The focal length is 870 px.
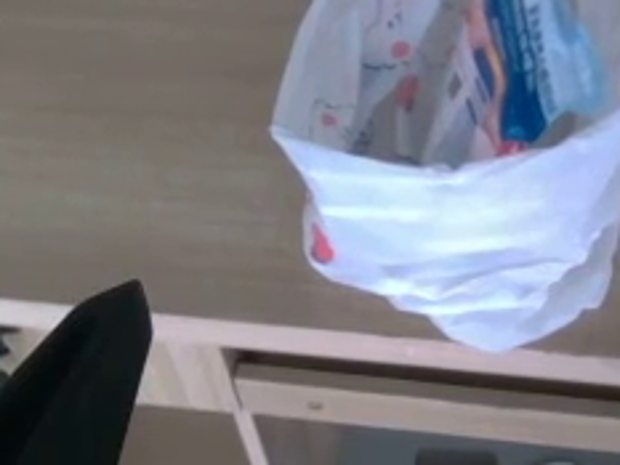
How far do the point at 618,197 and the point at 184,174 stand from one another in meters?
0.275

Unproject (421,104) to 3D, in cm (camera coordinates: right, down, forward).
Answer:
(7.6, -8.4, 60.1)

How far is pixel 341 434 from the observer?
1180 millimetres

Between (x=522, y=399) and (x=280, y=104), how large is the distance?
24.4 centimetres

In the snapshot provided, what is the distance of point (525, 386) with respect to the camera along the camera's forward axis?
0.572 metres

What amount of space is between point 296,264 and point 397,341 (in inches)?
3.23

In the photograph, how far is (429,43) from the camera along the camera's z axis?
62.5cm

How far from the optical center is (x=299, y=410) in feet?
2.034

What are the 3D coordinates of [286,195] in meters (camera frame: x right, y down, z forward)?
(-0.014, -0.022, 0.569)

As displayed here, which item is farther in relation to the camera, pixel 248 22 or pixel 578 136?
pixel 248 22

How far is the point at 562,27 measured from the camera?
1.413ft

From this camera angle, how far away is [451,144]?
20.32 inches

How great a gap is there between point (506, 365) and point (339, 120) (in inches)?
6.73

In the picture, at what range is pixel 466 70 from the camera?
50.3 cm

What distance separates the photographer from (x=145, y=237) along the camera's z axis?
1.820ft

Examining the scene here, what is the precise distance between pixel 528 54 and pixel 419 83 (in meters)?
0.178

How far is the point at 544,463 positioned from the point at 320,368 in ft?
2.232

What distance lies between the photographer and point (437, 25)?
63.0 centimetres

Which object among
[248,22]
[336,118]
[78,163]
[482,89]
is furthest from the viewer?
[248,22]

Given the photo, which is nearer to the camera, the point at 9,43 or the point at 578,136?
the point at 578,136

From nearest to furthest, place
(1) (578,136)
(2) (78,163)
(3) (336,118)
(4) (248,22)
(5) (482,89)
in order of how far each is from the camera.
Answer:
(1) (578,136)
(5) (482,89)
(3) (336,118)
(2) (78,163)
(4) (248,22)

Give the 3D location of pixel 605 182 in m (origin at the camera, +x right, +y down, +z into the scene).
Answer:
(0.147, -0.025, 0.432)

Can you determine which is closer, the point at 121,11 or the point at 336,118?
the point at 336,118
